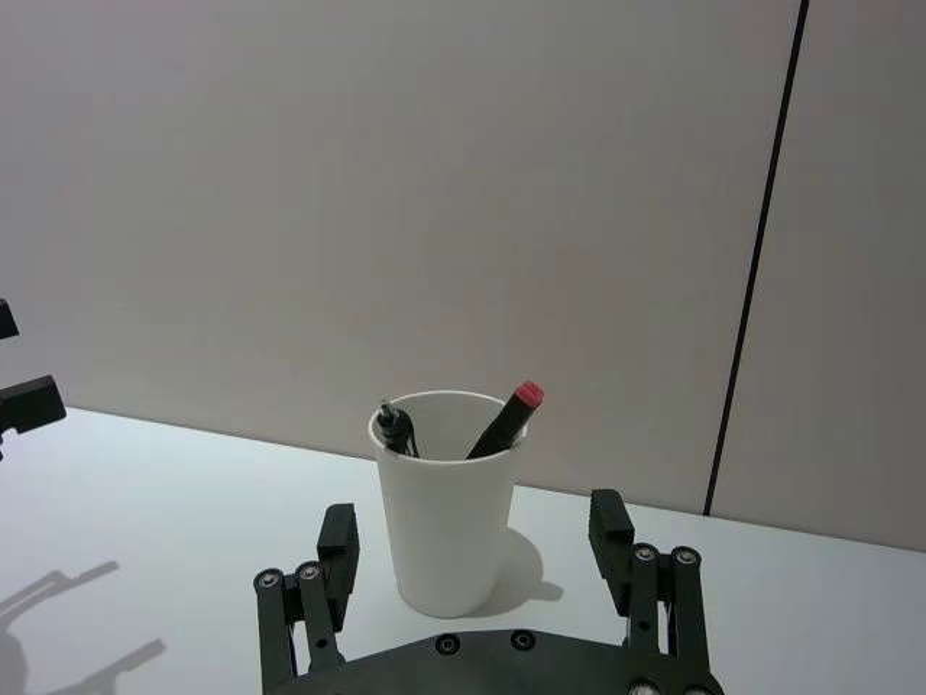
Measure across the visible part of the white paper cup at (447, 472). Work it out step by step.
Physical size ≈ 12.5 cm
Opposite edges: (447, 391), (447, 616)
Size in the image = 616 − 391 = 225 px
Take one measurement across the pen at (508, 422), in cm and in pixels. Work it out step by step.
Physical size ≈ 4.3 cm
Opposite edges: (485, 454), (537, 385)
Size in the image = √((537 − 485)² + (454 − 385)²) = 86 px
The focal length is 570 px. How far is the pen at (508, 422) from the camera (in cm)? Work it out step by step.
Distance = focal length × physical size / size in the image = 570 × 4.3 / 86 = 28.5 cm
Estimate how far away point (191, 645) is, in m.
0.309
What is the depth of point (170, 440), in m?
0.508
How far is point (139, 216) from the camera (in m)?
0.470
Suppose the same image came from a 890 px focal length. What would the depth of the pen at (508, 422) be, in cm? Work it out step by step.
Distance = focal length × physical size / size in the image = 890 × 4.3 / 86 = 44.5 cm
